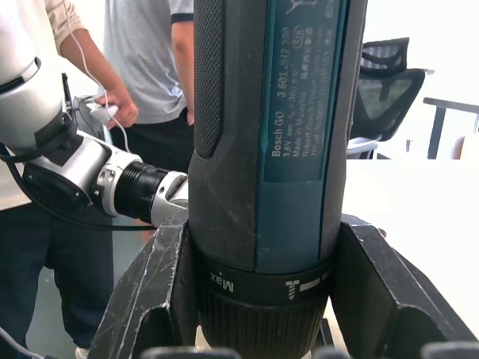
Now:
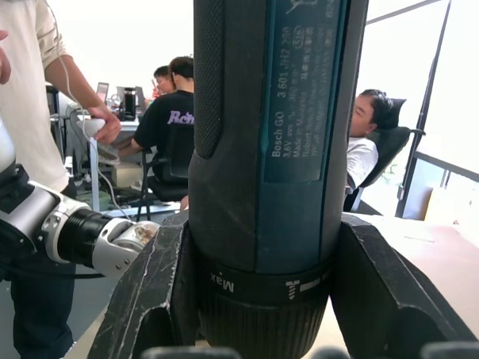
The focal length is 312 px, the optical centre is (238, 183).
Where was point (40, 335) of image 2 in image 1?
[88, 319]
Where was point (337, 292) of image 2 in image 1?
on the gripper
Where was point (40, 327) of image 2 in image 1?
[87, 311]
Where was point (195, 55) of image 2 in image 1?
on the gripper
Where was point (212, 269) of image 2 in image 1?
on the gripper
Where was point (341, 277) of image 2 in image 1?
on the gripper
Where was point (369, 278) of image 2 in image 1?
on the gripper
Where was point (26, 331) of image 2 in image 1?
[74, 316]
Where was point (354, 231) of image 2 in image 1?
on the gripper
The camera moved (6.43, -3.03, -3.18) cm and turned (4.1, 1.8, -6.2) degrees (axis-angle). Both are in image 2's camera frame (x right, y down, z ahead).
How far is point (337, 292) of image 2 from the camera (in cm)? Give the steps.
Same point in image 1: it moves with the camera, so can't triangulate
Depth by eye ≈ 8.1 cm
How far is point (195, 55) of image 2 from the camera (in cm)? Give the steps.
Same point in image 1: it moves with the camera, so can't triangulate
Depth by eye ≈ 6.5 cm
